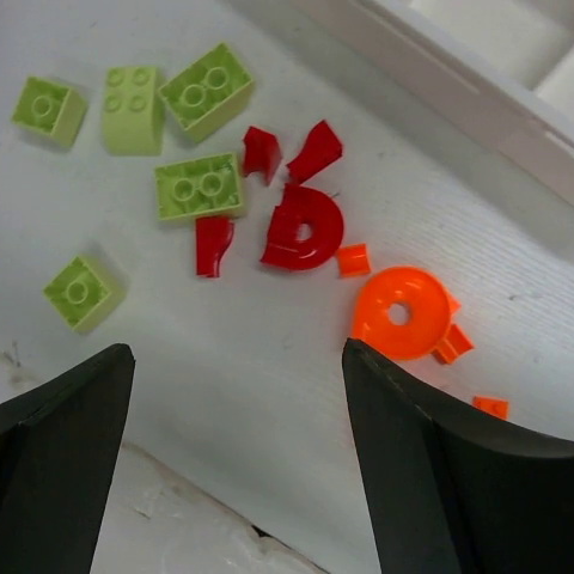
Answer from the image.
[request] If a scanner read the photo column by column starting from the left, which would it reach first: the lime brick at pixel [212, 90] or the orange round lego at pixel [411, 287]?
[reply] The lime brick.
[request] With a horizontal ruler's zero at the left edge of the photo, which has the smaller reading, the lime brick at pixel [212, 90] or the orange round lego at pixel [411, 287]?
[reply] The lime brick.
